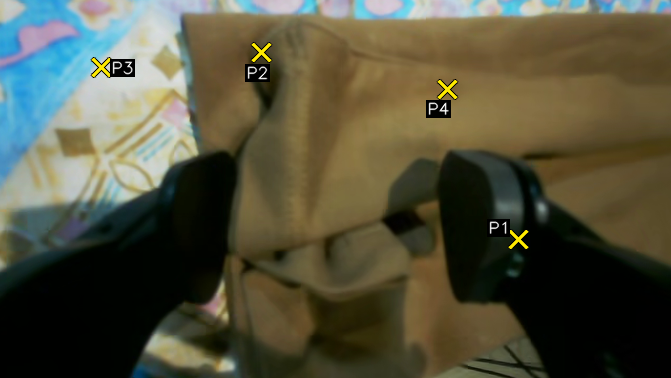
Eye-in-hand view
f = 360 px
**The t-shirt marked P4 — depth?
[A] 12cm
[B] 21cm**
[A]

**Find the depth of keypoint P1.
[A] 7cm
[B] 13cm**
[A]

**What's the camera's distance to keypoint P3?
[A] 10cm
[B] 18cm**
[A]

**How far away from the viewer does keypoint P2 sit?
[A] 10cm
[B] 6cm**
[A]

